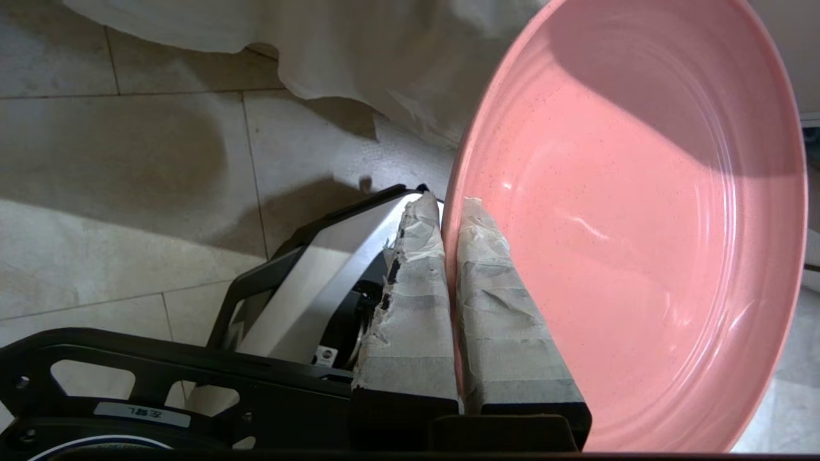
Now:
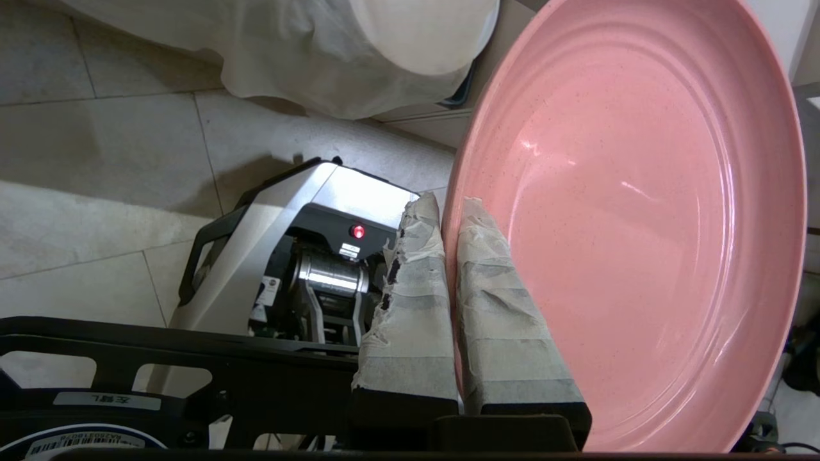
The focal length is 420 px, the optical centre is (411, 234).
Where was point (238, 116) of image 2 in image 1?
[296, 125]
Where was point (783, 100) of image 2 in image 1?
moved
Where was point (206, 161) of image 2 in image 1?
[251, 181]
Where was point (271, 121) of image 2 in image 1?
[335, 134]
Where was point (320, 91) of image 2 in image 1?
[427, 88]
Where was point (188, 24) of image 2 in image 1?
out of view
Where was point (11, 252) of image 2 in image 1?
out of view
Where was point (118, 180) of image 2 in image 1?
[138, 201]
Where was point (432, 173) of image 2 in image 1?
hidden
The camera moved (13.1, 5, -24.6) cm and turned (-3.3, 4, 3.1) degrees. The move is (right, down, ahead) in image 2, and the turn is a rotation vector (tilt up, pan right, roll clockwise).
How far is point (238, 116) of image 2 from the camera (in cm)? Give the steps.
Match in image 1: (296, 125)
Lens distortion: small
With the camera's turn undone = (296, 125) rotated by (3.3, -4, -3.1) degrees = (255, 103)
Parallax in x = 255 − 238 = 17 px
Pixels from centre = 255 − 411 = -156 px
Depth = (focal length × move right − pixels from centre × move ahead) ÷ parallax = (420 × 13.1 − (-156) × (-24.6)) ÷ 17 = (5502 − 3837.6) ÷ 17 = 1664.4 ÷ 17 = 97.9 cm
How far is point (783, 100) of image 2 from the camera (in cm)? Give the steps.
Match in image 1: it moved, so can't triangulate
Depth by eye ≈ 16.5 cm
